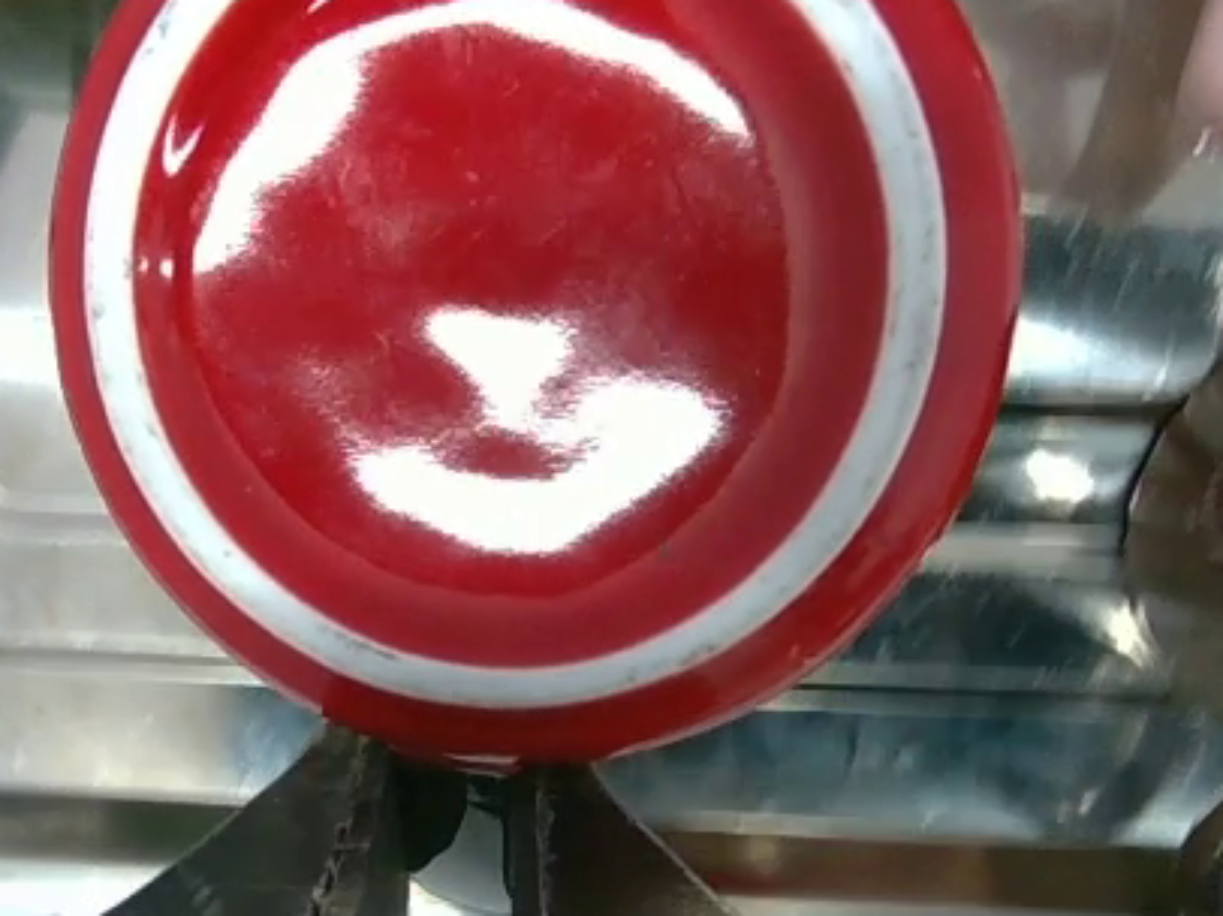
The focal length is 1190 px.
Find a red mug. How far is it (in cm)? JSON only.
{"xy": [537, 233], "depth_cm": 9.9}
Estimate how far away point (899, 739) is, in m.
0.185
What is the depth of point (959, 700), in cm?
18.4
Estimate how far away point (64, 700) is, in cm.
19.8
